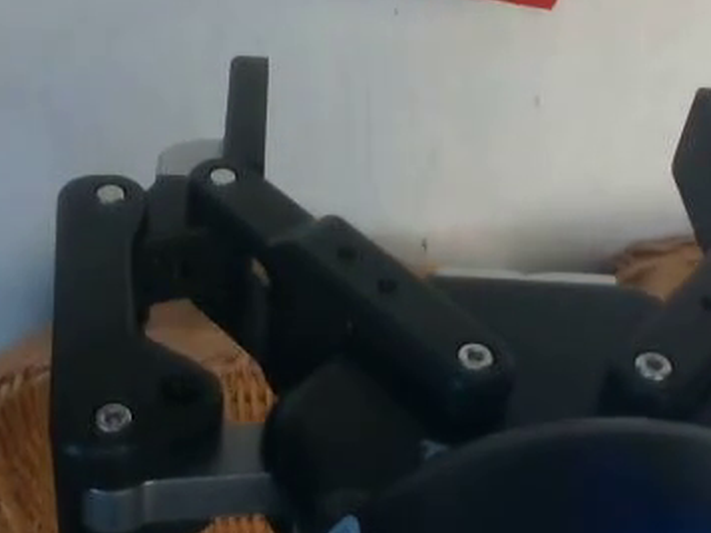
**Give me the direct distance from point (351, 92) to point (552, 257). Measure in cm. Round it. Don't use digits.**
Ten centimetres.

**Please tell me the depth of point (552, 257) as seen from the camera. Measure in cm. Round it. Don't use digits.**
Forty-four centimetres.

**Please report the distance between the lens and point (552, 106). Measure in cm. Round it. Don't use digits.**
Thirty-nine centimetres.

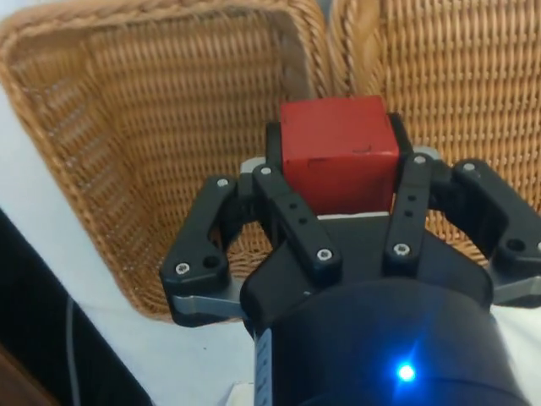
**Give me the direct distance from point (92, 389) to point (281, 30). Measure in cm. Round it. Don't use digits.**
Eighty-nine centimetres.

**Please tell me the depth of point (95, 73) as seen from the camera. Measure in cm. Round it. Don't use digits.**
Thirty-six centimetres.

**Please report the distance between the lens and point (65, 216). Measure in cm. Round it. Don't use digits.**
Forty-eight centimetres.

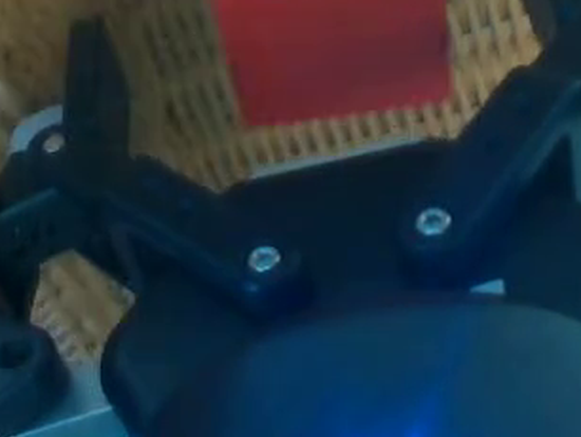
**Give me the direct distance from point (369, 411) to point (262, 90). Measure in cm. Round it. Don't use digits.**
Sixteen centimetres.

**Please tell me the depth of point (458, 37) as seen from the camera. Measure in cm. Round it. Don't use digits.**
Thirty-three centimetres.

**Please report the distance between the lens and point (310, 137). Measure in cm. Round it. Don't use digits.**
Thirty-five centimetres.

